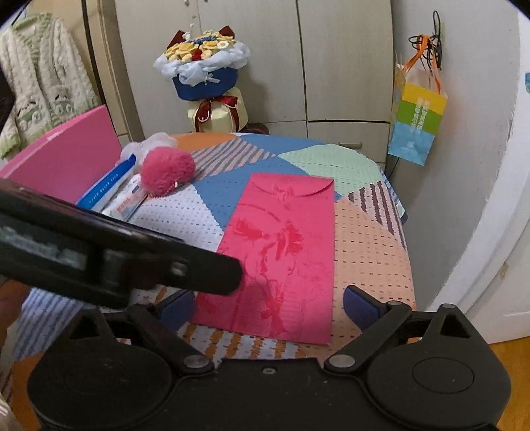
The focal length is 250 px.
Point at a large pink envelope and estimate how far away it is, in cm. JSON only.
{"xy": [280, 229], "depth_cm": 20.0}
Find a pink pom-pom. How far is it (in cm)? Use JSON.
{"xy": [166, 166], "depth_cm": 23.8}
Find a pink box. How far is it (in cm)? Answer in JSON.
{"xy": [65, 162], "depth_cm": 22.0}
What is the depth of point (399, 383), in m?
0.044
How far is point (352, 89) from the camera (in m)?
0.784
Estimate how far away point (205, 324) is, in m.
0.144
